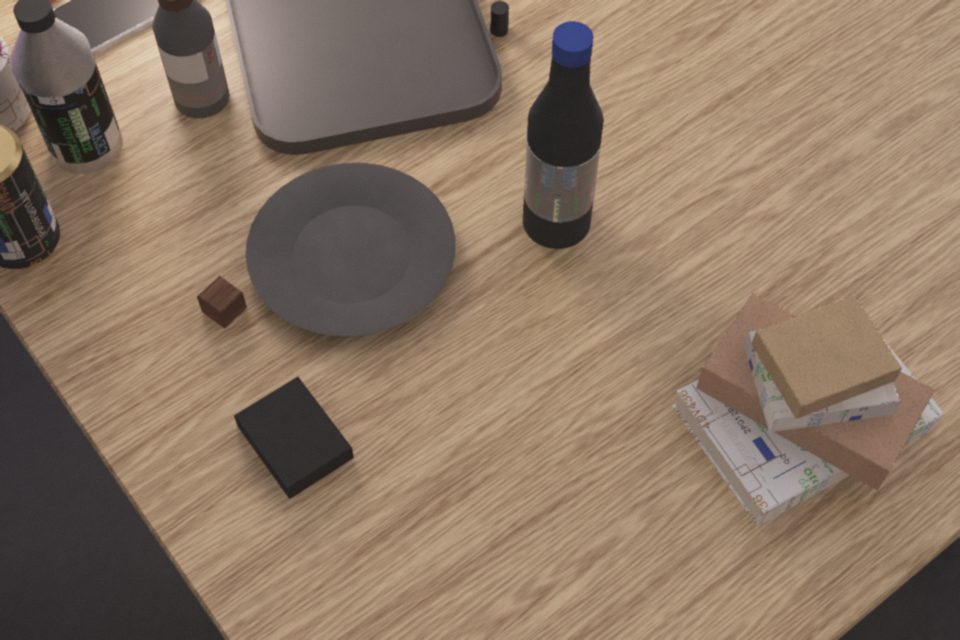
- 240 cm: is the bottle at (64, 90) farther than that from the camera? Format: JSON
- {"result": false}
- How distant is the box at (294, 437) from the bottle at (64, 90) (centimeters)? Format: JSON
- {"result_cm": 35}
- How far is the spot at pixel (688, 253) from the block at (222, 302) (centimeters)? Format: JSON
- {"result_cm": 40}
